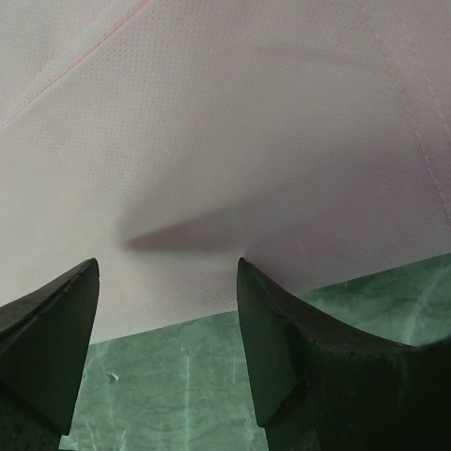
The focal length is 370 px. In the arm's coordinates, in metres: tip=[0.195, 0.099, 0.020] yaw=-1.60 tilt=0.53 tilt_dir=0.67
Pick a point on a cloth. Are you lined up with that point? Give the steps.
Cloth: pixel (164, 140)
Spot straight below the gripper: (179, 252)
Offset right in the image ≈ -0.005 m
Offset up in the image ≈ 0.049 m
Image right, in the arm's axes = (cos(yaw), sin(yaw)) = (cos(-1.60), sin(-1.60)) = (-0.029, -1.000)
Image up, in the arm's axes = (-sin(yaw), cos(yaw)) = (1.000, -0.029)
Move = offset right × image right + offset up × image up = -0.005 × (-0.029, -1.000) + 0.049 × (1.000, -0.029) = (0.049, 0.004) m
Target = tip + move = (0.195, 0.099) + (0.049, 0.004) = (0.244, 0.103) m
Length of the move = √(0.049² + 0.004²) = 0.049 m
Lined up (within 0.02 m)? 0.049 ≥ 0.02, so no
